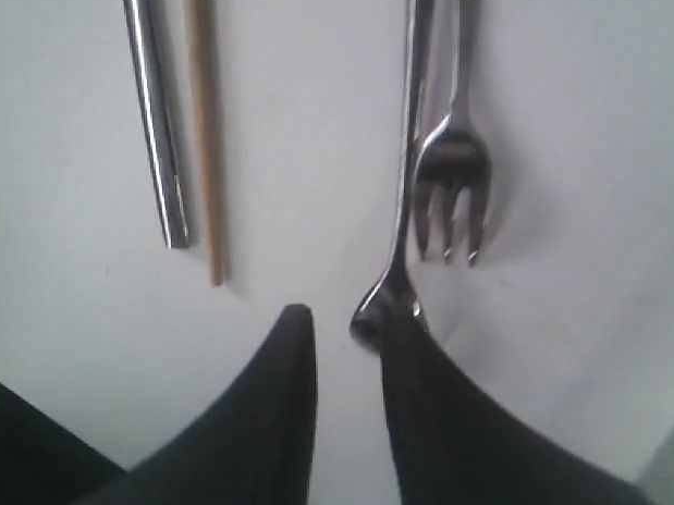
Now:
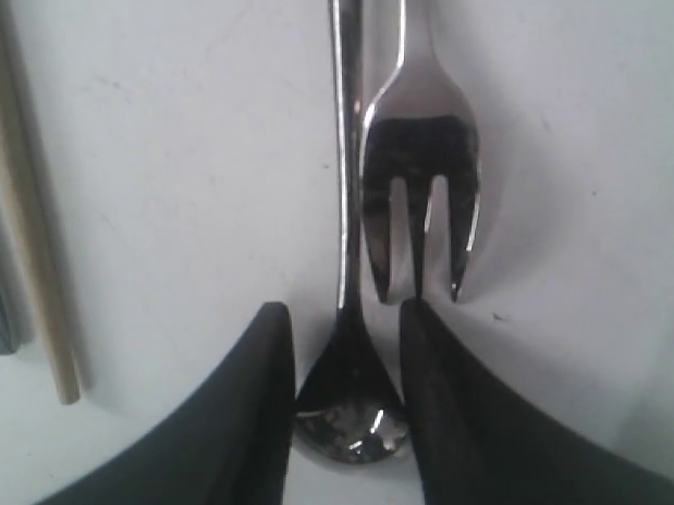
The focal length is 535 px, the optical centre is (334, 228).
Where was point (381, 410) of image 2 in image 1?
on the gripper
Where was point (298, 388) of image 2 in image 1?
on the gripper
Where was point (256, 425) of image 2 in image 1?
on the gripper
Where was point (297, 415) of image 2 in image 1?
on the gripper
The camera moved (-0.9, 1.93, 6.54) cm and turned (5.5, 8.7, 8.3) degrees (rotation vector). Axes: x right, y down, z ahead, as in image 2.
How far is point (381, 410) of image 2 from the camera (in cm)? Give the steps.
Match in image 1: it moves with the camera, so can't triangulate
Estimated depth ≈ 8.4 cm
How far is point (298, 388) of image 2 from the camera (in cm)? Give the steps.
Match in image 1: it moves with the camera, so can't triangulate
Estimated depth ≈ 9.4 cm
